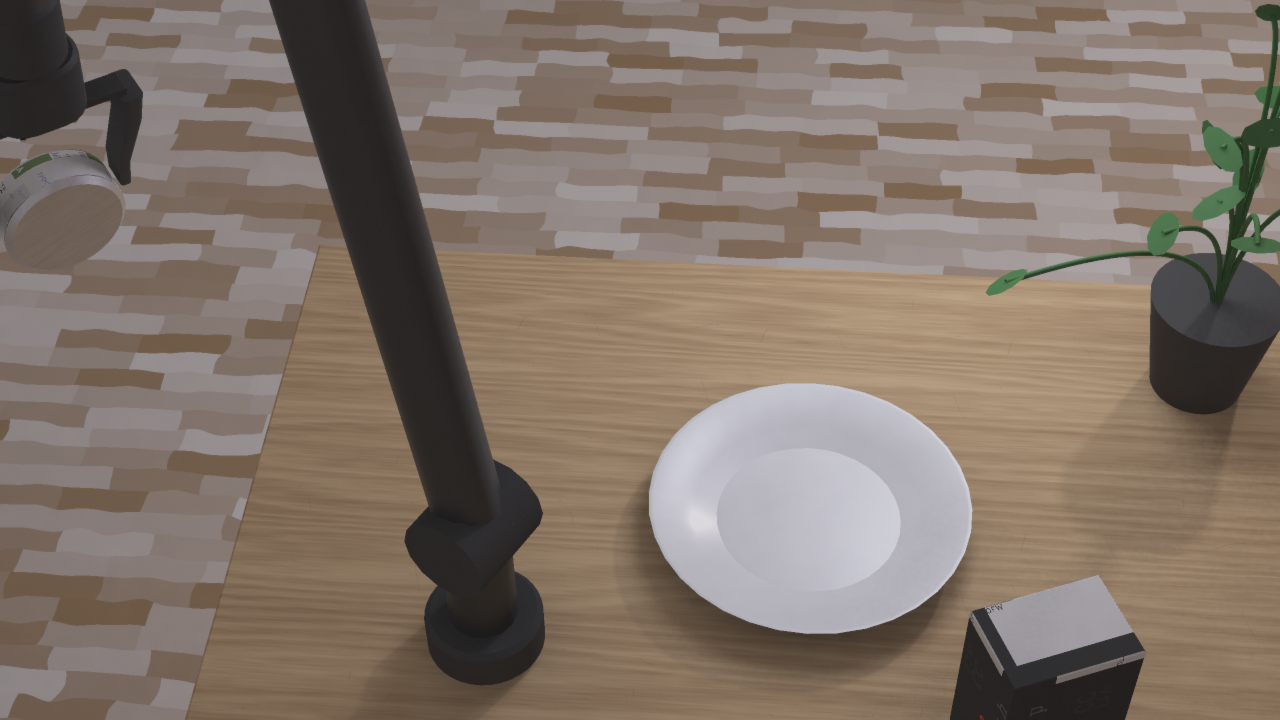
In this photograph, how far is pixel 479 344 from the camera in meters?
1.556

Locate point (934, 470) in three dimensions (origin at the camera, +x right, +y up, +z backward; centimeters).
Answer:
(21.8, -8.2, -143.9)

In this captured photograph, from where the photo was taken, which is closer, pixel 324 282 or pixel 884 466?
pixel 884 466

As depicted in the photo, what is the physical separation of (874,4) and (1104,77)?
368mm

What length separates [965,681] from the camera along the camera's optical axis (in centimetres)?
120.9

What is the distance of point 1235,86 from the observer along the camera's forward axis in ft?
9.229

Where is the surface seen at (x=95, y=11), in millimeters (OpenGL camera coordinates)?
(-832, 532, -2964)

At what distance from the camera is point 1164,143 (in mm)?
2727

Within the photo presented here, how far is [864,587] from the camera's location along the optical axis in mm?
1378

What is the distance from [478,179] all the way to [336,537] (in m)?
1.322

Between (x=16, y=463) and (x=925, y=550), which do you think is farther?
(x=16, y=463)

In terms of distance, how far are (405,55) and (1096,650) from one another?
1942 mm

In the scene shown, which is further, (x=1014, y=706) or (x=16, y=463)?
(x=16, y=463)

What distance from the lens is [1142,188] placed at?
266.2 cm

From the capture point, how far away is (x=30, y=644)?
2155 millimetres

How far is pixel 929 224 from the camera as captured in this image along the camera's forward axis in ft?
8.582

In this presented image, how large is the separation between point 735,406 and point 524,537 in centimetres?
27.1
